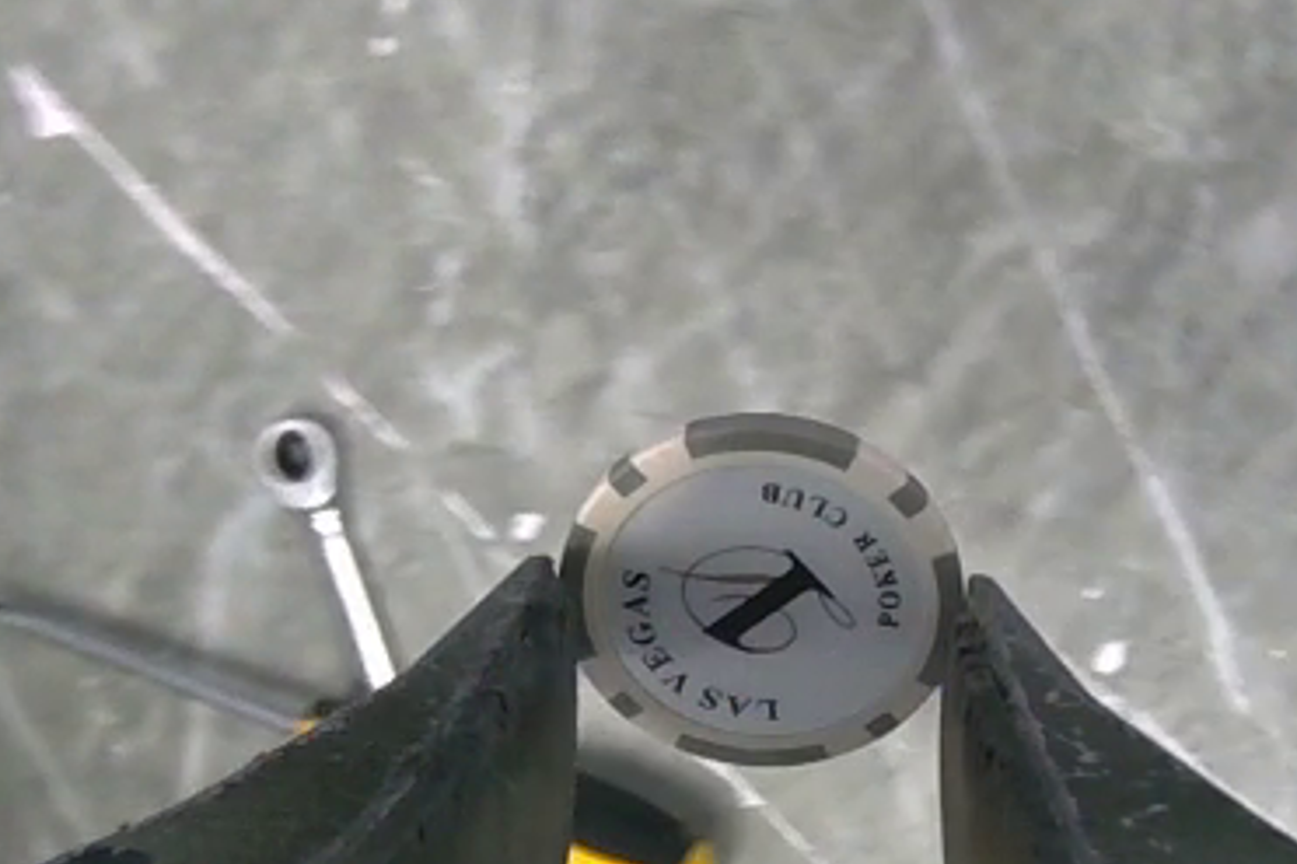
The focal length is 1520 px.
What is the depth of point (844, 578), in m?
0.15
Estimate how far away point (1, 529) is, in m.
0.39
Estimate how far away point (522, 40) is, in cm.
36.2
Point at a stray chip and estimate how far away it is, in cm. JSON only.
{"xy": [760, 571], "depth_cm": 14.7}
